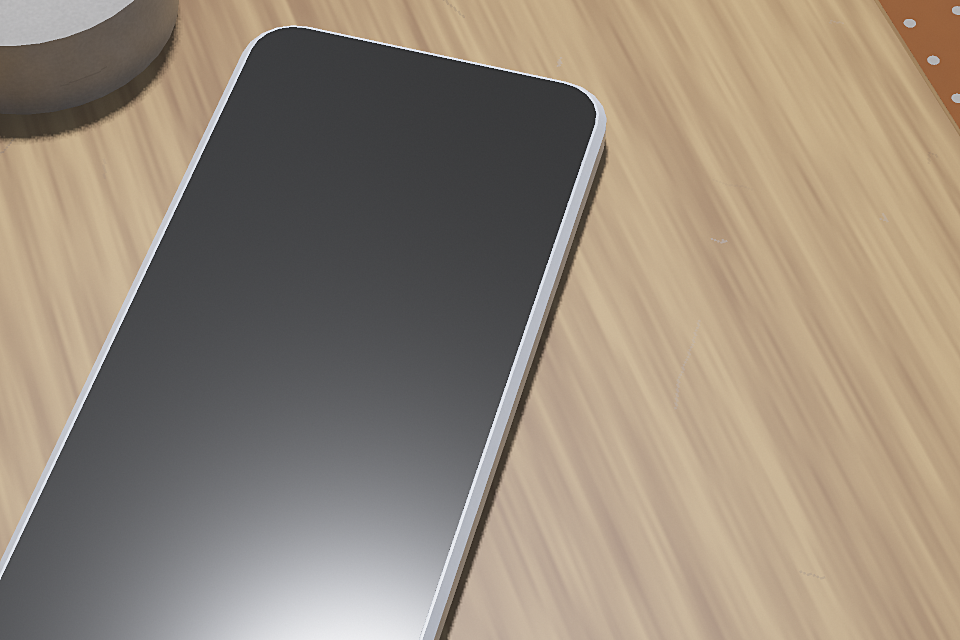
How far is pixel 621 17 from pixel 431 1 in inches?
1.51

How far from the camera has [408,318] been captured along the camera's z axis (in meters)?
0.402

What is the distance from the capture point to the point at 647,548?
38.4 centimetres

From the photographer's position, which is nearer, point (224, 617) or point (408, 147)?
point (224, 617)

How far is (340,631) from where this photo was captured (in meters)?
0.365

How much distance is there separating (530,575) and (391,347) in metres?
0.048

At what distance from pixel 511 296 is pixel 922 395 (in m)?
0.074

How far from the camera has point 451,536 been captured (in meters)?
0.375

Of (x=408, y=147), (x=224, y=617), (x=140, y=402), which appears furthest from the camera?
(x=408, y=147)

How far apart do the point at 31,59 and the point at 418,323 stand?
93 millimetres

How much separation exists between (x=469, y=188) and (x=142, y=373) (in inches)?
2.76

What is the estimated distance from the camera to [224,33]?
1.490ft

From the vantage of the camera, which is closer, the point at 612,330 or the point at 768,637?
the point at 768,637

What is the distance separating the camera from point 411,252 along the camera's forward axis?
1.347 ft

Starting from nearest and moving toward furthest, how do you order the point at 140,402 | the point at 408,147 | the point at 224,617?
the point at 224,617 < the point at 140,402 < the point at 408,147

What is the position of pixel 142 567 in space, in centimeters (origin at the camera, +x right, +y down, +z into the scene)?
(-5.5, 4.0, 37.1)

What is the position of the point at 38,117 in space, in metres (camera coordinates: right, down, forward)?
(-0.085, -0.039, 0.441)

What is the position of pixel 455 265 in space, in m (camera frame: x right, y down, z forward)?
(-0.004, -0.010, 0.409)

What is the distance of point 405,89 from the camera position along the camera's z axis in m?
0.434

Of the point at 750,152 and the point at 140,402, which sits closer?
the point at 140,402

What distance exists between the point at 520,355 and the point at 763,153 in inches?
2.82

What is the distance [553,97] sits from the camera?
0.433 m

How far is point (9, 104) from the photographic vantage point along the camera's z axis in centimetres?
43.9
